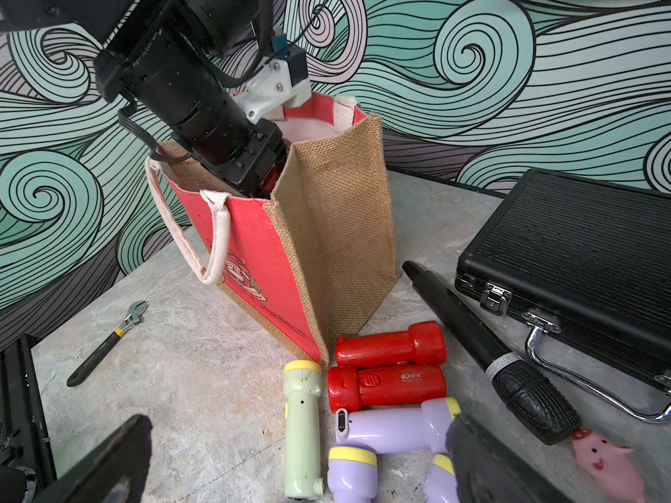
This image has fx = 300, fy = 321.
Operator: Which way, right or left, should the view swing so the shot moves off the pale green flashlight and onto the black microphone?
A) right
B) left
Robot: A
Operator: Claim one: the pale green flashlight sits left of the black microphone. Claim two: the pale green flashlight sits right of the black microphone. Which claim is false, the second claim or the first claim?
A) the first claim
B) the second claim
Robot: B
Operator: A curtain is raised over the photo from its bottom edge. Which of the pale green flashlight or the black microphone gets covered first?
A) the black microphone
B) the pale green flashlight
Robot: B
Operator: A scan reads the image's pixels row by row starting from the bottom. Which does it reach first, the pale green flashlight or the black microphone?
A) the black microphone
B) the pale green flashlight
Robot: B
